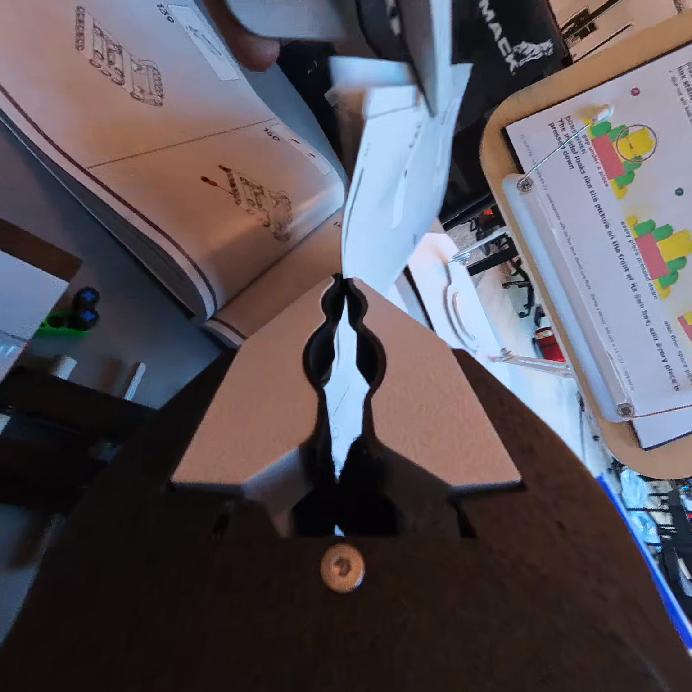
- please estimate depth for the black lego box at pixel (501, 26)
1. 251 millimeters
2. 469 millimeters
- 1.
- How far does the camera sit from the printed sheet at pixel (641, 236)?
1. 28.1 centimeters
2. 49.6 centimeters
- 1.
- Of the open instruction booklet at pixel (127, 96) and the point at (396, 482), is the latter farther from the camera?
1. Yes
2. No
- 2.
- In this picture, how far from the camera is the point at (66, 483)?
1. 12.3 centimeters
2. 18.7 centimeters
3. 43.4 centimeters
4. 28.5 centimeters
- 1.
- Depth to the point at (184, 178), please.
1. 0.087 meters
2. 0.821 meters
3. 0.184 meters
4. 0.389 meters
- 3.
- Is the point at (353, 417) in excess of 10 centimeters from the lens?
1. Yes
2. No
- 1.
